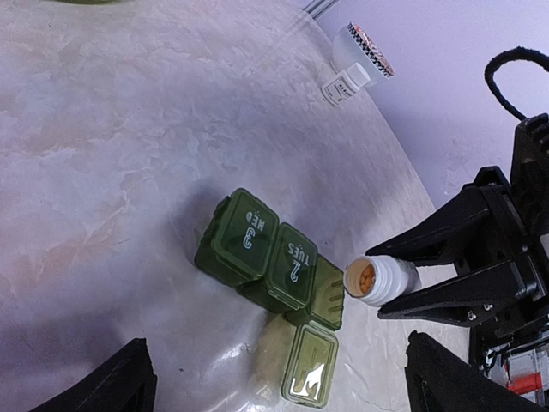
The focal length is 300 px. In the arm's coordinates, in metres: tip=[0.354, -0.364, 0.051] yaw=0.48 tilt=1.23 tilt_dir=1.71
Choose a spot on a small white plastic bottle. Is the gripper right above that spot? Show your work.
Small white plastic bottle: pixel (395, 278)
Where the gripper would land: (212, 365)
Offset right in the image ≈ 0.069 m
Offset up in the image ≈ 0.042 m
Image right, in the arm's axes = (cos(yaw), sin(yaw)) = (cos(0.48), sin(0.48)) = (0.887, 0.462)
Image up, in the arm's axes = (-sin(yaw), cos(yaw)) = (-0.462, 0.887)
Move = offset right * image right + offset up * image up = 0.069 * (0.887, 0.462) + 0.042 * (-0.462, 0.887) = (0.042, 0.069) m
Target = tip + move = (0.354, -0.364) + (0.042, 0.069) = (0.396, -0.295) m
Length of the move = sqrt(0.042^2 + 0.069^2) = 0.081 m
Lined up (within 0.02 m)? 0.081 >= 0.02, so no
